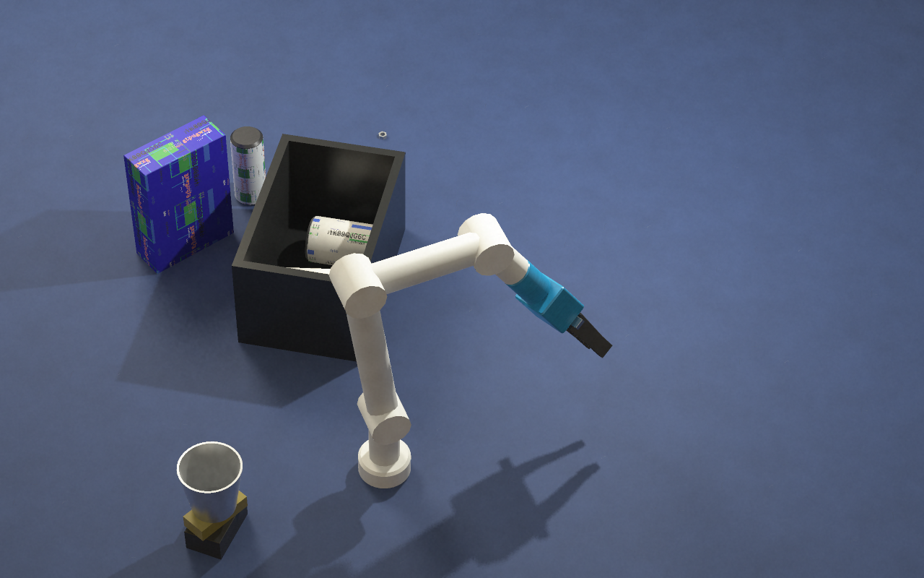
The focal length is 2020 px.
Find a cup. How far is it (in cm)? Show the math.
Pixel: (211, 480)
Edge pixels: (209, 441), (209, 522)
Size in the image = 522 - 441 = 81 px
Real size ~ 11.2 cm
Distance from the camera = focal length * real size / size in the image = 2020 * 11.2 / 81 = 279.3 cm
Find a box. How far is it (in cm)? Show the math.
Pixel: (180, 193)
Edge pixels: (130, 201), (229, 188)
Size in the image = sqrt((229 - 130)**2 + (201 - 188)**2) = 100 px
Real size ~ 16.3 cm
Distance from the camera = focal length * real size / size in the image = 2020 * 16.3 / 100 = 329.3 cm
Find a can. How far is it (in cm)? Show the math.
Pixel: (335, 239)
Edge pixels: (306, 237), (365, 246)
Size in the image = sqrt((365 - 306)**2 + (246 - 237)**2) = 60 px
Real size ~ 9.6 cm
Distance from the camera = focal length * real size / size in the image = 2020 * 9.6 / 60 = 323.2 cm
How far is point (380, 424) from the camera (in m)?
2.83
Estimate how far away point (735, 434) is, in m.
3.02
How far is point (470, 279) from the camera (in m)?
3.23
